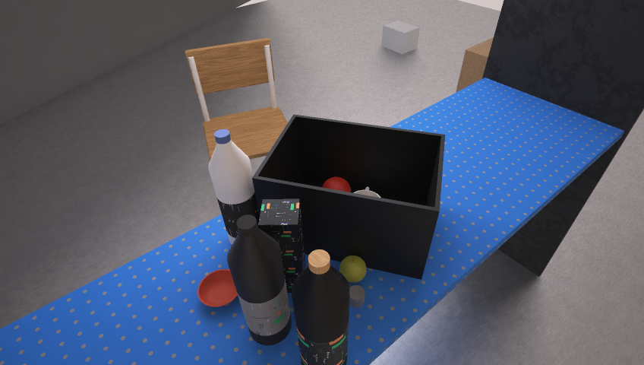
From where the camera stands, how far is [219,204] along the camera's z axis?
837 millimetres

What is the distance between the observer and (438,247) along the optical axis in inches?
35.76

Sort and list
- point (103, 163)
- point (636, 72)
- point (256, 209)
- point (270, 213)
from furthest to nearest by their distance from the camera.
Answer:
point (103, 163) → point (636, 72) → point (256, 209) → point (270, 213)

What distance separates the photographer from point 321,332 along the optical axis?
55.9cm

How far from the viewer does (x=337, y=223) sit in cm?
79.7

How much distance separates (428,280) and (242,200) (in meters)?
0.45

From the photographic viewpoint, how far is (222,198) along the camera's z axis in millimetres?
813

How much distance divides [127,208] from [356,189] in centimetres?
170.8

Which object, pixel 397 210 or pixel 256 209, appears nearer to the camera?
pixel 397 210

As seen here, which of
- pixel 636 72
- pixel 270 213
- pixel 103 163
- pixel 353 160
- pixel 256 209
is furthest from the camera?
pixel 103 163

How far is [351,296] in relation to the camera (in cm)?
78.2

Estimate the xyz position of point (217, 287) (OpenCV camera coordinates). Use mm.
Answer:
(-234, 234, 836)

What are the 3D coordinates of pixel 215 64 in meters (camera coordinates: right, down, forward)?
(-0.539, -0.597, 1.888)

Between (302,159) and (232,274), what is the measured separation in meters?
0.50

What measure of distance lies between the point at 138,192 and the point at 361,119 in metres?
1.65

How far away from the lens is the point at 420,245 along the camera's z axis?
0.77 m

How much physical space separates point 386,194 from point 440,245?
209mm

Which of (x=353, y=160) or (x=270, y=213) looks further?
(x=353, y=160)

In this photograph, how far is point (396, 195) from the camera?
1037mm

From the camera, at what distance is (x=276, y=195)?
79.4 cm

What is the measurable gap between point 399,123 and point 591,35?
66.6 cm

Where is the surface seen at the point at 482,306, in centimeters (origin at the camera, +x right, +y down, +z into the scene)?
(72.6, 55.8, 169.0)

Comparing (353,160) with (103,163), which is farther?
(103,163)
